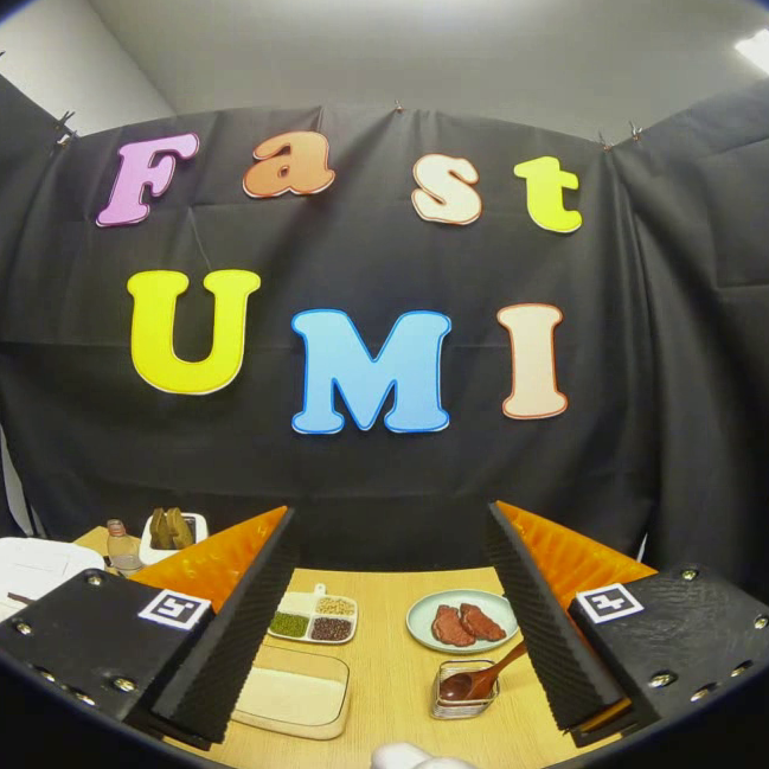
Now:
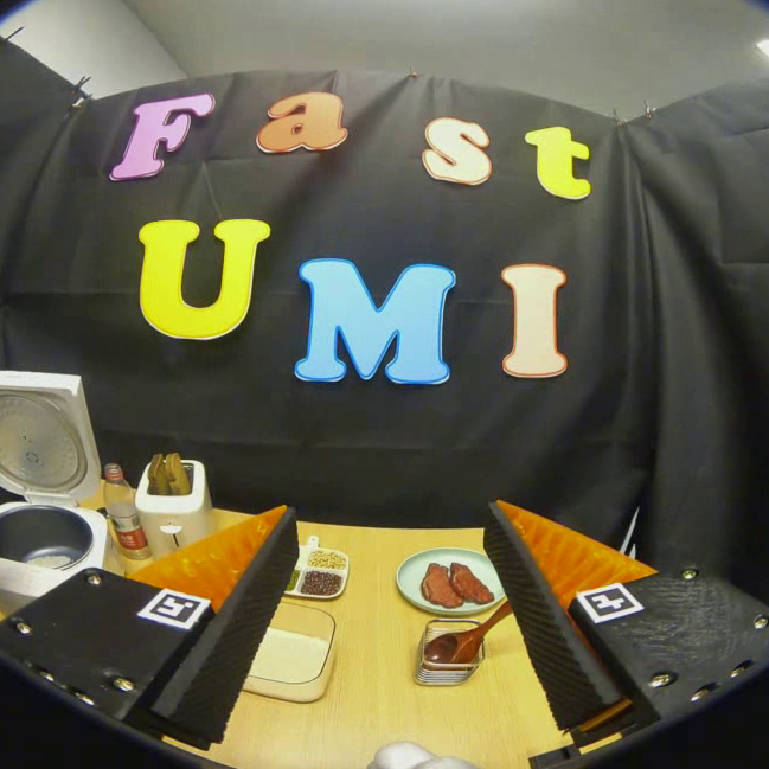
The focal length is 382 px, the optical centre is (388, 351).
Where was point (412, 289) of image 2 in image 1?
[408, 338]
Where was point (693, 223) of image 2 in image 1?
[686, 248]
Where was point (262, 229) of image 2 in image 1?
[252, 280]
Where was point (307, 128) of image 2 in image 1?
[293, 170]
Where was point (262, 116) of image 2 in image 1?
[247, 158]
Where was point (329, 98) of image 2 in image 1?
[315, 138]
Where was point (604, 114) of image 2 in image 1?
[591, 139]
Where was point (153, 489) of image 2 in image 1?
[156, 544]
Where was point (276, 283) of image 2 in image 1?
[269, 336]
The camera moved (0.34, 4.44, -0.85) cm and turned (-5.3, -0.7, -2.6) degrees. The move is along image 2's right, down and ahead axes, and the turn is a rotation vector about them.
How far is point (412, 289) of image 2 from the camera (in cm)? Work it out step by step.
In image 1: (408, 338)
Lens distortion: too large to triangulate
Estimated depth ~ 84.4 cm
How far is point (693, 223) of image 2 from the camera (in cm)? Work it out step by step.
In image 1: (686, 248)
Lens distortion: too large to triangulate
Estimated depth ~ 71.7 cm
